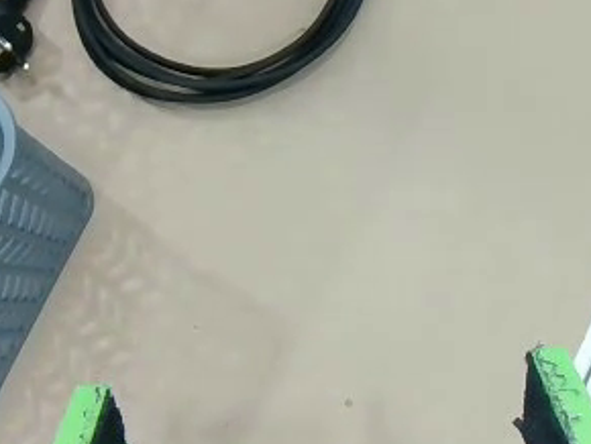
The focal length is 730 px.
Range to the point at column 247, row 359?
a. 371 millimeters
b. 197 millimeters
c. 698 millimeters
a. 371 millimeters
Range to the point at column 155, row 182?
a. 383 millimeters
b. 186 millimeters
a. 383 millimeters
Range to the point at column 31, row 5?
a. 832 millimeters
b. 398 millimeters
b. 398 millimeters
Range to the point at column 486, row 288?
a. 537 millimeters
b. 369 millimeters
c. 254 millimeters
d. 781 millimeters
b. 369 millimeters
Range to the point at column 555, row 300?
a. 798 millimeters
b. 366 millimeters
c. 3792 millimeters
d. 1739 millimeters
b. 366 millimeters
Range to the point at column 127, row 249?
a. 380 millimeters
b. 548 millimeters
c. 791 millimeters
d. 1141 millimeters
a. 380 millimeters
